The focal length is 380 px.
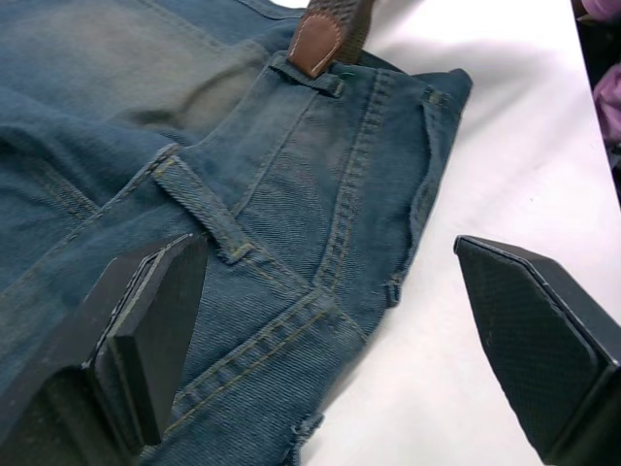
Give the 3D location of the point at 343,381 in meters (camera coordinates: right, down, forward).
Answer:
(0.016, 0.072, 0.185)

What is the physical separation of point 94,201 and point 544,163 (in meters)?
0.312

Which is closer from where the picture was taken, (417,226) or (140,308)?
(140,308)

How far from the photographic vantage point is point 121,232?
195 millimetres

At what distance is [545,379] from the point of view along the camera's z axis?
69 mm

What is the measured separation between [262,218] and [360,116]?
11.2 cm

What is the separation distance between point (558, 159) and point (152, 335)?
0.329m

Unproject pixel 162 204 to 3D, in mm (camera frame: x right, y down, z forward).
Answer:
(-79, -15, 204)

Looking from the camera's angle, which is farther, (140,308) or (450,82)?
(450,82)

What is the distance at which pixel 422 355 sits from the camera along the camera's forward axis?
19.7 cm

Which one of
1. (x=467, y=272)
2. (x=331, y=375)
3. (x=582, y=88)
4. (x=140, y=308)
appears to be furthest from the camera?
(x=582, y=88)

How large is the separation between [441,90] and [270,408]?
0.819 ft

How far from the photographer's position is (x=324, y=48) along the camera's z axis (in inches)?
10.71

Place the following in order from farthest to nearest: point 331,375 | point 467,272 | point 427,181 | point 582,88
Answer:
point 582,88
point 427,181
point 331,375
point 467,272

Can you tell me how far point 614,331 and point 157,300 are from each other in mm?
77

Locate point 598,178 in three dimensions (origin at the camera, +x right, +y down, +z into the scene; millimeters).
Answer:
(223, -42, 292)

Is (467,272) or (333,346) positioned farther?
(333,346)

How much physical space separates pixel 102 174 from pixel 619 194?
14.12 inches

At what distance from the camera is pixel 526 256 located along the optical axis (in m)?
0.080

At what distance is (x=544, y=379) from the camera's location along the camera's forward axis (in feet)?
0.226

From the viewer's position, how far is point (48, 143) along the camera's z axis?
0.683 ft

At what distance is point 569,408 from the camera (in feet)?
0.209

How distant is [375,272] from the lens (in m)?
0.207
